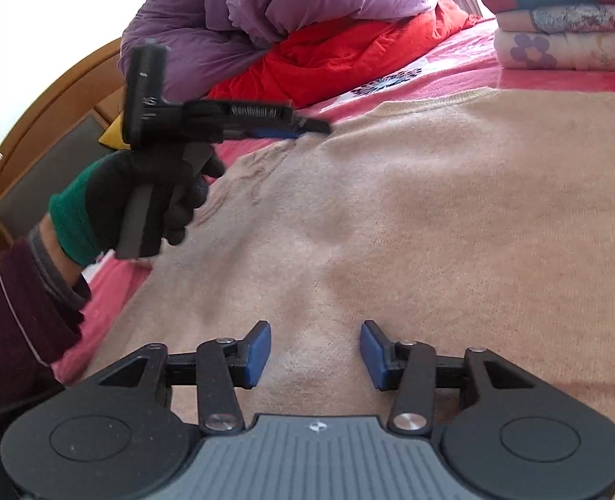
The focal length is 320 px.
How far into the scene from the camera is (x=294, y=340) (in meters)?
0.154

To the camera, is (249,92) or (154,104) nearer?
(154,104)

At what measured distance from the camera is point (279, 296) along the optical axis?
185 mm

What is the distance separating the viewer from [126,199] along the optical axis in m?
0.219

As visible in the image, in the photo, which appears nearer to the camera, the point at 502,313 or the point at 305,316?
the point at 502,313

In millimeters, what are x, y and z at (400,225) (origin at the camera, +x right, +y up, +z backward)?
(51, 14, -172)

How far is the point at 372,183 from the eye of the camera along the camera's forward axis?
0.211 meters

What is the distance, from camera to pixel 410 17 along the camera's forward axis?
1.563ft

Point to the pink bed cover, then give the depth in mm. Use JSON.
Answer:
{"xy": [457, 67], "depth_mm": 333}

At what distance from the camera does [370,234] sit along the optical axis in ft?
0.592

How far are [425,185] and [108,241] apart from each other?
241mm

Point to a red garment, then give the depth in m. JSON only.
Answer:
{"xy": [345, 51], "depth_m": 0.472}

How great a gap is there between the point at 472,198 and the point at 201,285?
200 mm

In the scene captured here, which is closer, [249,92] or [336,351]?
[336,351]

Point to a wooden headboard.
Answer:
(52,104)

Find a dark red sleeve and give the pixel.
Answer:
(14, 319)

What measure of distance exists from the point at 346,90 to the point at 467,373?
0.506 meters

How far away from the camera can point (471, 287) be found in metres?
0.124

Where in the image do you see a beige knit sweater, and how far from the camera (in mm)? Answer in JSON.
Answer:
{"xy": [428, 202], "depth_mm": 171}

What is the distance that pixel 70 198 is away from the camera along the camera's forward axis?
207 millimetres

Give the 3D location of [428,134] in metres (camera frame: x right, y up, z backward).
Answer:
(0.089, 0.086, -0.215)

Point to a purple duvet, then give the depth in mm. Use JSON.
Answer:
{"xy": [285, 0], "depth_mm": 428}

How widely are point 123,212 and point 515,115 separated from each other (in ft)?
0.988
